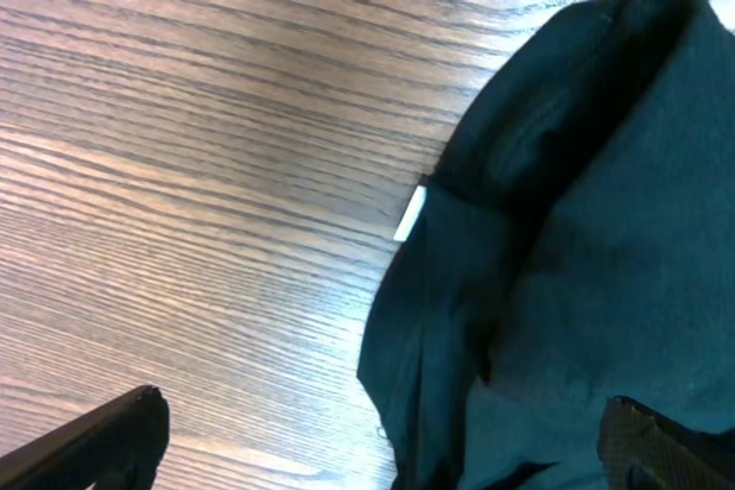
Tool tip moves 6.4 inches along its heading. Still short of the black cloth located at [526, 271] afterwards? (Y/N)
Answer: N
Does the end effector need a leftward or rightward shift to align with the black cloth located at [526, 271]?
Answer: Right
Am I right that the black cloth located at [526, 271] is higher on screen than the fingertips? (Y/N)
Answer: Y
